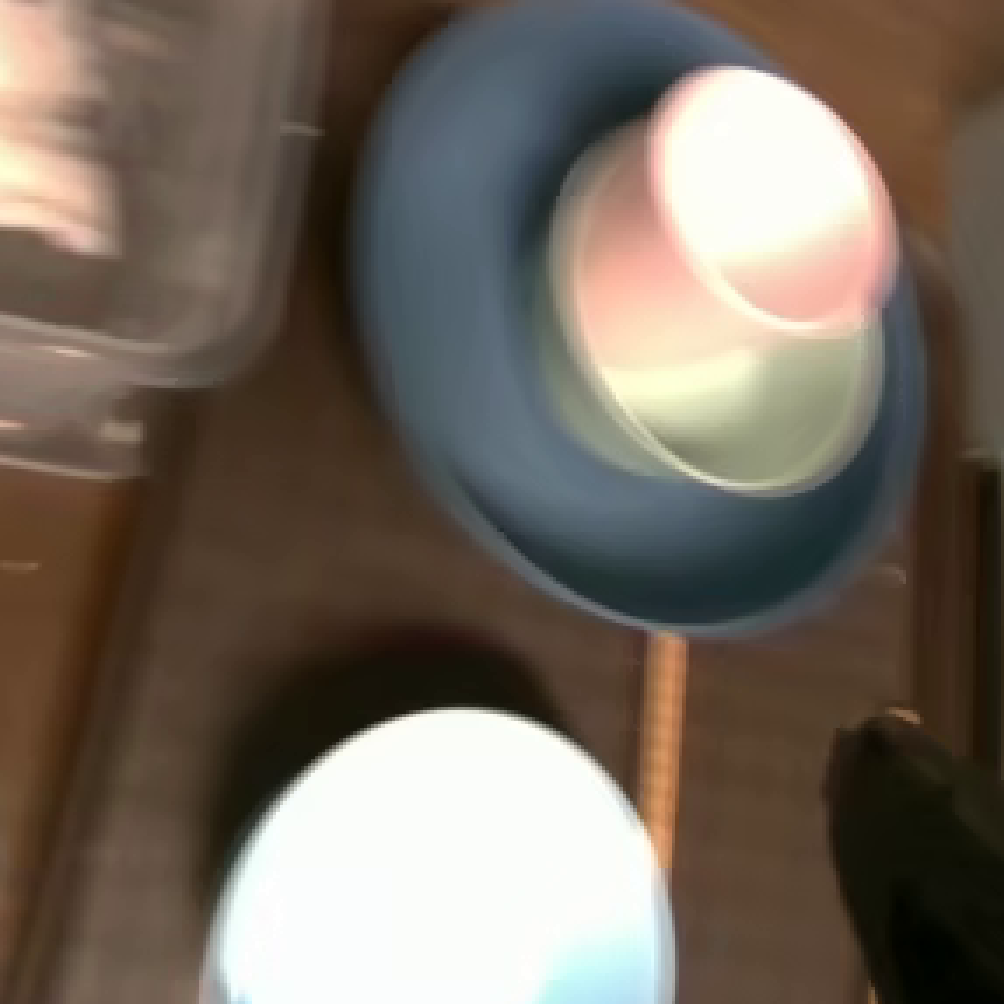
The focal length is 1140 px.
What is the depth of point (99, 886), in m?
0.283
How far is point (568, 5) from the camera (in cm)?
36.3
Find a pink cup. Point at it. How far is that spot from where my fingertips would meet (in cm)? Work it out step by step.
Where the fingertips would meet: pixel (389, 781), depth ≈ 9.5 cm
Pink cup: pixel (736, 257), depth ≈ 31.9 cm
Ahead = object depth − fingertip depth = 31.9 − 9.5 = 22.4 cm
Right of the fingertips ≈ 9.5 cm
Down from the fingertips ≈ -6.8 cm
Distance = √(ahead² + right² + down²) = √(22.4² + 9.5² + (-6.8)²) = 25.3 cm
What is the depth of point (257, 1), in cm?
26.5
